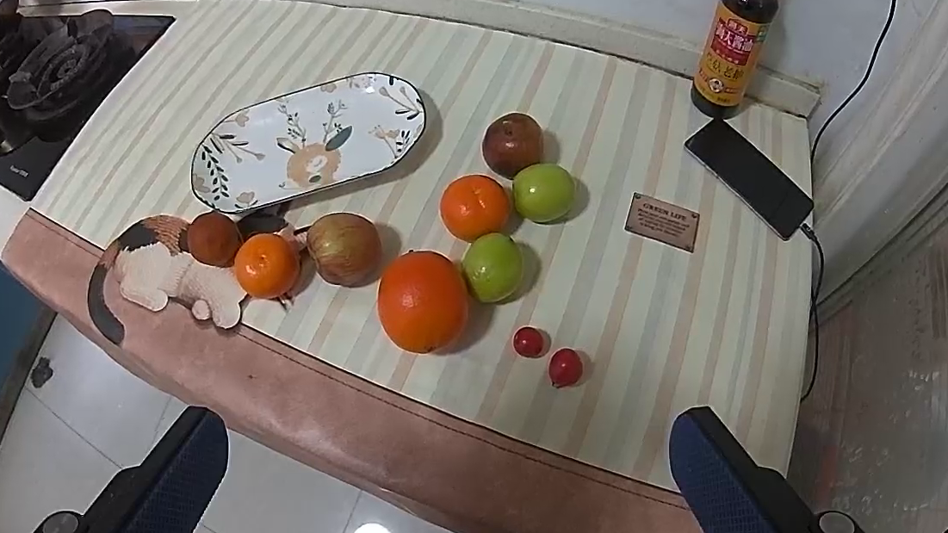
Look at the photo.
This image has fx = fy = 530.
**After setting the jaws for the oval floral plate at pixel <314, 143> and then reaching for the red-green apple, is the jaw gap too wide or too narrow?**
too wide

**If the box drawn around the phone is expanded until it covers the red-green apple too, which vertical edge of the box stays where it was, the right or left one?**
right

**Suppose the arm on whichever side of the frame is closer handles the phone. Is that the right-side arm?**
yes

**To start with the rightmost of the two items in the image, which should the arm pick up, the soy sauce bottle at pixel <740, 24> or the red-green apple?**
the soy sauce bottle

**Which would take more wrapping paper to cover completely, the oval floral plate at pixel <314, 143> or the red-green apple?**
the oval floral plate

**In image coordinates where y increases downward, which object has the bigger y value: the soy sauce bottle at pixel <740, 24> or the phone?**
the phone

